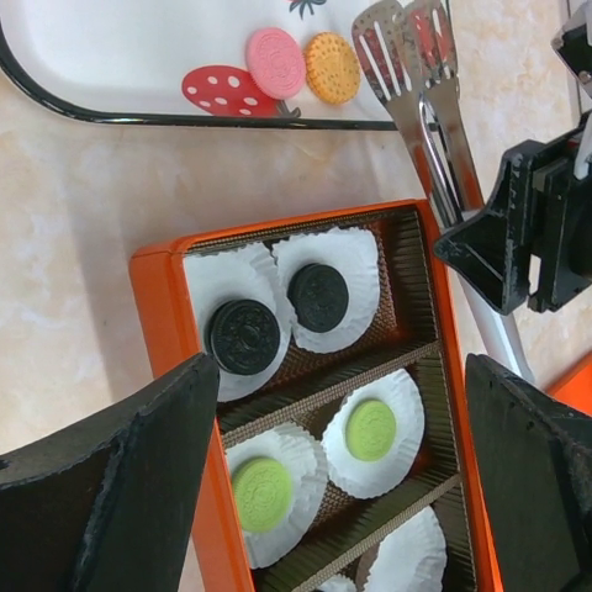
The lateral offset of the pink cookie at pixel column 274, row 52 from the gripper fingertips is 1.7 inches to the left.
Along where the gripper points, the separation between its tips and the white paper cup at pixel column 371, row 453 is 3.2 inches.
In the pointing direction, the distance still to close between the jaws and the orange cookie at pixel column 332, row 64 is 11.3 inches.
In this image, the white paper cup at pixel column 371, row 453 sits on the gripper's right.
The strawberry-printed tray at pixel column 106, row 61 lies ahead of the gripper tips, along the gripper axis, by 7.8 inches.
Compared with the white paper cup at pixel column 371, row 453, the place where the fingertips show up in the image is higher.
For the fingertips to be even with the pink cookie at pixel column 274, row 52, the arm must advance 10.5 inches.
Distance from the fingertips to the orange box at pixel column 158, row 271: 6.1 inches.
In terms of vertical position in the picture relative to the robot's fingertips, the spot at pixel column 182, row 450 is further down.
